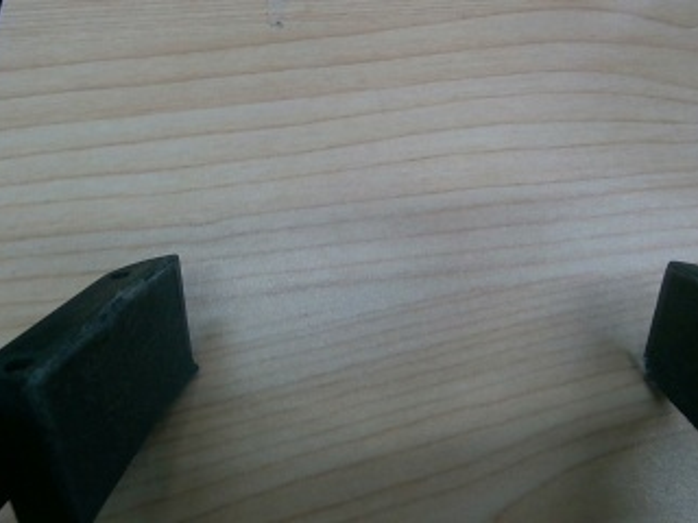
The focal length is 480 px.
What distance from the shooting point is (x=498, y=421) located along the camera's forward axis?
90 mm

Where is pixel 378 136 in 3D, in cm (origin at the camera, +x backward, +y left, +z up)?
(-12.0, -0.8, 3.2)

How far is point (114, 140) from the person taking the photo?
0.403 ft

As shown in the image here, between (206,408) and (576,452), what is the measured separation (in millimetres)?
72

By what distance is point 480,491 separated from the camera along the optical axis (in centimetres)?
8.5

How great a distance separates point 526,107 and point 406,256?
0.180ft

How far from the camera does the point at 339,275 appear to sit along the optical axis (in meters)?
0.105

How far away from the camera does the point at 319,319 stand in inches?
3.96

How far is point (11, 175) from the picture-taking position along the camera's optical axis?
0.392ft

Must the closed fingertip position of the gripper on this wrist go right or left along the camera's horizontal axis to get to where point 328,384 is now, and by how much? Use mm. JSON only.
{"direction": "left", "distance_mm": 20}

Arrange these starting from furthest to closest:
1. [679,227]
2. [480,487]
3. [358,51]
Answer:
1. [358,51]
2. [679,227]
3. [480,487]

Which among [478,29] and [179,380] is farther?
[478,29]

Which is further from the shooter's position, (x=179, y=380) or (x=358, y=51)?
(x=358, y=51)

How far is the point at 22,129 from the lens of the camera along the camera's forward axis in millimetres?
126

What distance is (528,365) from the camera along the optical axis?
3.71 inches

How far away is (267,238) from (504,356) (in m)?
0.058

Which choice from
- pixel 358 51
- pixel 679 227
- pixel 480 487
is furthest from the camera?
pixel 358 51

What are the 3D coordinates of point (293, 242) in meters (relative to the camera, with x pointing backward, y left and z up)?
(-0.108, 0.012, 0.004)

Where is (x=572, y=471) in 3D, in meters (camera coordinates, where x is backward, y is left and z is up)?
(-0.086, -0.042, -0.039)

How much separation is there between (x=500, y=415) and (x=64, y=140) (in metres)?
0.123

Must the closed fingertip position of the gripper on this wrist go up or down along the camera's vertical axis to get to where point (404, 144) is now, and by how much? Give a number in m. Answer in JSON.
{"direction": "up", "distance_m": 0.037}

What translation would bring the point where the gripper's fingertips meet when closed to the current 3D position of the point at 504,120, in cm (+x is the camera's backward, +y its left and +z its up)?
(-0.8, -2.5, 4.4)

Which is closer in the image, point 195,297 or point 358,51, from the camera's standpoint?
point 195,297

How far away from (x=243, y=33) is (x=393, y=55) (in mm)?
44

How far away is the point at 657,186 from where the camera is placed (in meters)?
0.111

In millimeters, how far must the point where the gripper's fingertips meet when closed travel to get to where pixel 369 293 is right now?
15
